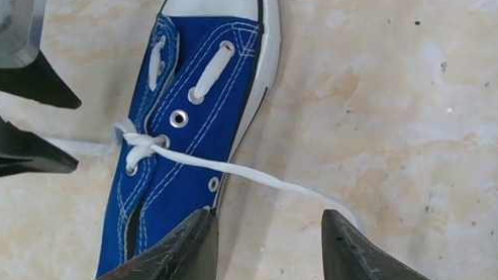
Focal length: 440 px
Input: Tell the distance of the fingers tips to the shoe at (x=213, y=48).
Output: roughly 13 cm
